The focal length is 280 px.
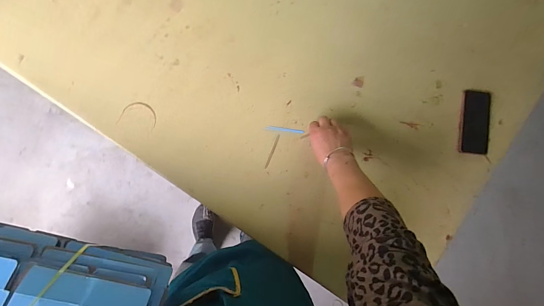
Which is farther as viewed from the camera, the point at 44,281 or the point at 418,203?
the point at 418,203

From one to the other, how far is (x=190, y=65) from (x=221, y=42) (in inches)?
3.66

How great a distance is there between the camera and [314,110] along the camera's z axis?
0.69m

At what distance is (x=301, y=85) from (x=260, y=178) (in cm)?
24.7

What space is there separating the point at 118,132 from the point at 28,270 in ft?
1.01

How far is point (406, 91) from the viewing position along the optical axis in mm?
722

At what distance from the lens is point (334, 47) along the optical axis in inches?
27.81

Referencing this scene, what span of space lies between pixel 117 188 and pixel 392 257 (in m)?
1.31

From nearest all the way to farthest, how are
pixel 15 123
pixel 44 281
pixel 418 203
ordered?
1. pixel 44 281
2. pixel 418 203
3. pixel 15 123

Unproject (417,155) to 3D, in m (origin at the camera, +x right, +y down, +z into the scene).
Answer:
(0.371, 0.006, 0.707)

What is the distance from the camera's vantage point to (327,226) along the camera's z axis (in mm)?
677

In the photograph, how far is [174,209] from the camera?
1.32 m

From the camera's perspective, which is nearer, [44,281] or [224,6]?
[44,281]

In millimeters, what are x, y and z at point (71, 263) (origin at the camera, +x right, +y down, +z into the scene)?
(-329, 182, 455)

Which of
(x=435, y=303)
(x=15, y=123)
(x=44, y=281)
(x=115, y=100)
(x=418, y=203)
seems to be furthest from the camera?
(x=15, y=123)

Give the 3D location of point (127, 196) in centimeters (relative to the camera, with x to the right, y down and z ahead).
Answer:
(-68.0, 20.6, 130.6)

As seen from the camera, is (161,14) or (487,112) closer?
(161,14)

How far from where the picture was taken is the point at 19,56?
0.61 metres

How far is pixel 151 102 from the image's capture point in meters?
0.65

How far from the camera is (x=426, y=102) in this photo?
27.64 inches

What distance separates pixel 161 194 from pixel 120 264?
0.89 meters

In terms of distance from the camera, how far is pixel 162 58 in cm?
65.1

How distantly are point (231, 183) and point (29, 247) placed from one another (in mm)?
378
